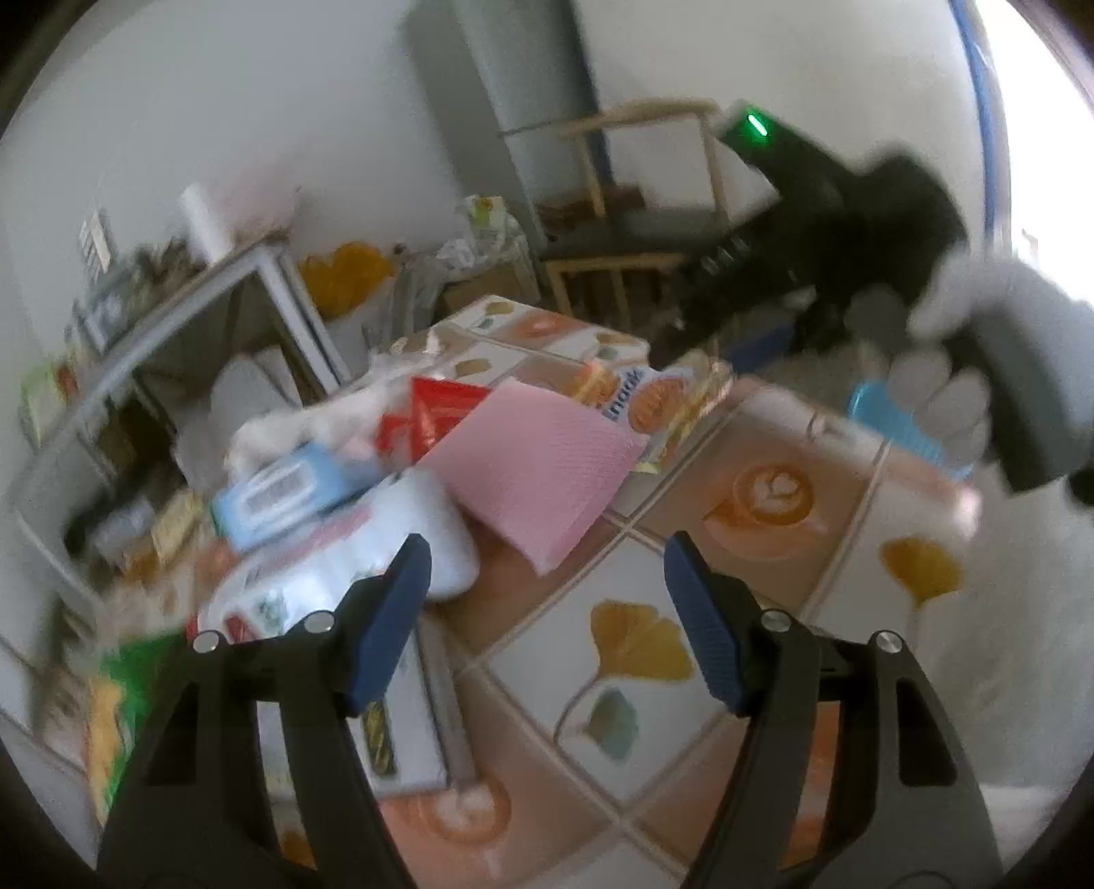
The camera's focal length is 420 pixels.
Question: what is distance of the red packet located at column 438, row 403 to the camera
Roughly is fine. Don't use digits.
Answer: Twenty-seven centimetres

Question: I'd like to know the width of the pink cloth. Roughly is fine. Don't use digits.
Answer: Nine centimetres

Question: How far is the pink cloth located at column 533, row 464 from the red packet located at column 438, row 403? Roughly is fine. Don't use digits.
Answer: Ten centimetres

